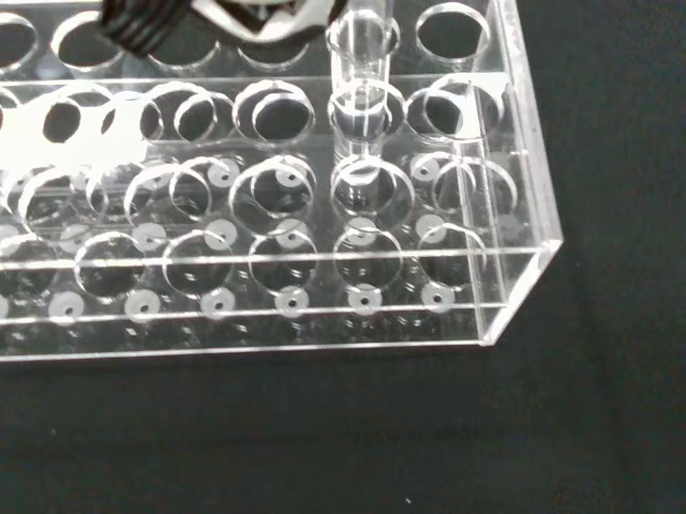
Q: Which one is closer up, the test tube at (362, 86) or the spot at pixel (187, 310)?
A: test tube at (362, 86)
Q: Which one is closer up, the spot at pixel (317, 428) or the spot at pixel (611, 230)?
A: spot at pixel (317, 428)
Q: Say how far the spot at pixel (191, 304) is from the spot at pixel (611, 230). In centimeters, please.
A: 14.8
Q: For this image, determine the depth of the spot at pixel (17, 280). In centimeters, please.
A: 21.3
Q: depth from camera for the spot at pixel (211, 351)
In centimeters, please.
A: 21.1
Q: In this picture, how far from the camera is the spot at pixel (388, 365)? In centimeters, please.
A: 21.1
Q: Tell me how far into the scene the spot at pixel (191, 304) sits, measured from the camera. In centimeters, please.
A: 21.4
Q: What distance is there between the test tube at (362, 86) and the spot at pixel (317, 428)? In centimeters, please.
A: 10.3
